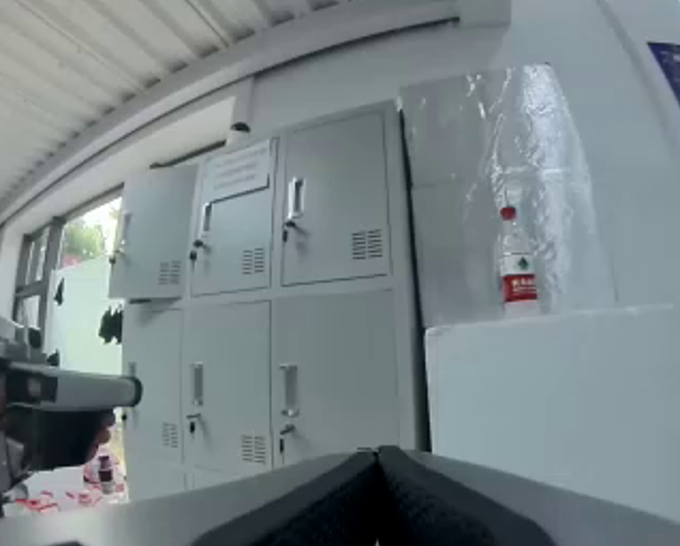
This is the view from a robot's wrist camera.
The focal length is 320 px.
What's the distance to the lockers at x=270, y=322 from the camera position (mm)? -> Looks like 746 mm.
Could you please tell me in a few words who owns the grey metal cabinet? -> I can't tell from the photo
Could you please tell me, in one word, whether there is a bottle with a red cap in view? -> Yes
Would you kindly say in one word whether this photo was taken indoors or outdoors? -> Indoors
